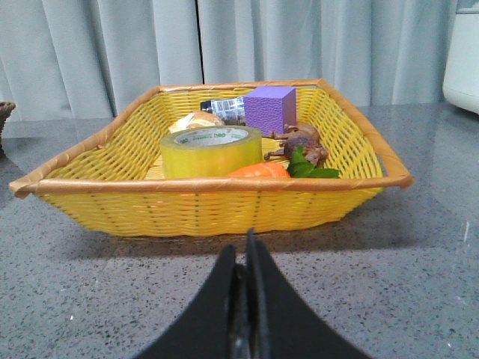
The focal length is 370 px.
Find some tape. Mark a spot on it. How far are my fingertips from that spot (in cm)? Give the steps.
Where the fingertips would meet: pixel (246, 271), depth ~ 11.7 cm
Tape: pixel (212, 151), depth ~ 35.3 cm
Ahead = object depth - fingertip depth = 35.3 - 11.7 = 23.6 cm
Right of the fingertips ~ -2.6 cm
Down from the fingertips ~ -5.0 cm
Straight-line distance = sqrt(ahead**2 + right**2 + down**2) = sqrt(23.6**2 + (-2.6)**2 + (-5.0)**2) = 24.3 cm
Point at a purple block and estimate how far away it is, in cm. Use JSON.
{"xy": [271, 109], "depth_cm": 51.6}
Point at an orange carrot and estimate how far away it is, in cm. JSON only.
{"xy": [258, 170], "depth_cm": 32.8}
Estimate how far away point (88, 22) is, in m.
0.716
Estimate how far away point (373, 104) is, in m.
0.753
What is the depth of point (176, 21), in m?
0.701
